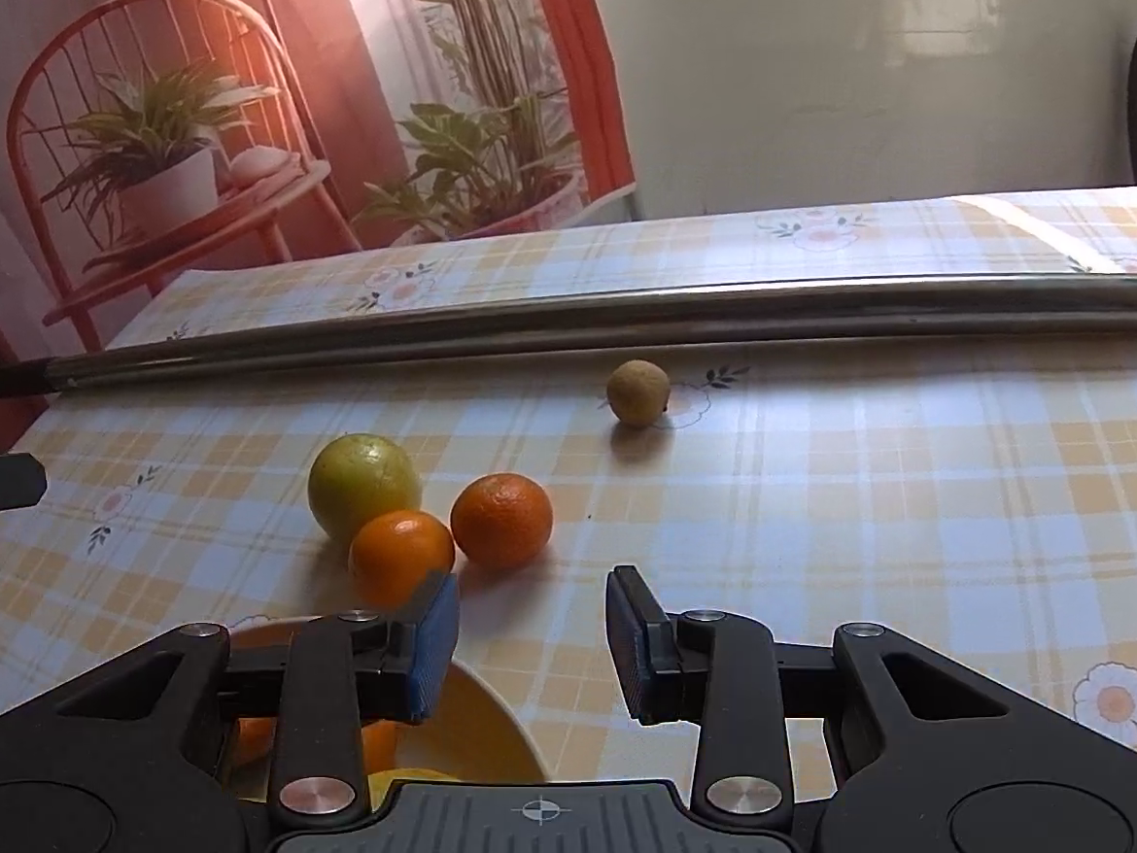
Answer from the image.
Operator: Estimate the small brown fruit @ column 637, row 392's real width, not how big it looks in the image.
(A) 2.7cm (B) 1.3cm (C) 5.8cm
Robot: (A) 2.7cm
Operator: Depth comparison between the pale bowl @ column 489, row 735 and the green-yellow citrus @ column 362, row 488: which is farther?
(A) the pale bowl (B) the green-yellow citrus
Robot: (B) the green-yellow citrus
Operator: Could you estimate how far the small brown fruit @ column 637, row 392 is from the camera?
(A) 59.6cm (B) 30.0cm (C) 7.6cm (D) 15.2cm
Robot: (B) 30.0cm
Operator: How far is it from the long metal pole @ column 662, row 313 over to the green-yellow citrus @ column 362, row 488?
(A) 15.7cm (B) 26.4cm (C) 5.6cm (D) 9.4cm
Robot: (A) 15.7cm
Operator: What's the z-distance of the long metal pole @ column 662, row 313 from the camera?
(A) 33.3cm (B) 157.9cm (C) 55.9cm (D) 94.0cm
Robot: (A) 33.3cm
